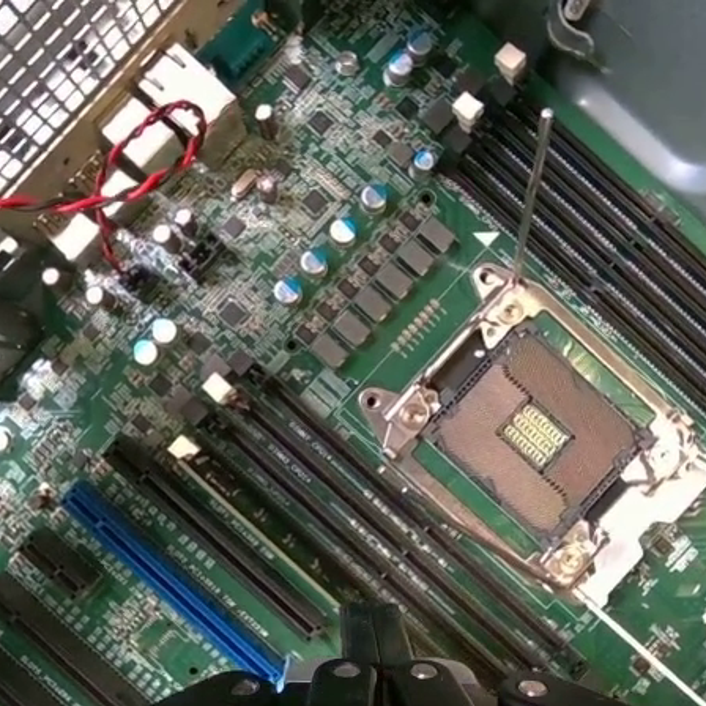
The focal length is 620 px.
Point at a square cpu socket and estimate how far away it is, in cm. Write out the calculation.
Location: (523, 424)
Endpoints: (468, 374), (601, 495)
Size in the image = sqrt((601 - 468)^2 + (495 - 374)^2) = 180 px
True size: about 6.0 cm
Depth = focal length * true size / size in the image = 620 * 6.0 / 180 = 20.7 cm
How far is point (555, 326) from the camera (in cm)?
20.7
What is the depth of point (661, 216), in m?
0.202
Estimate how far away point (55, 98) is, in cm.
15.9
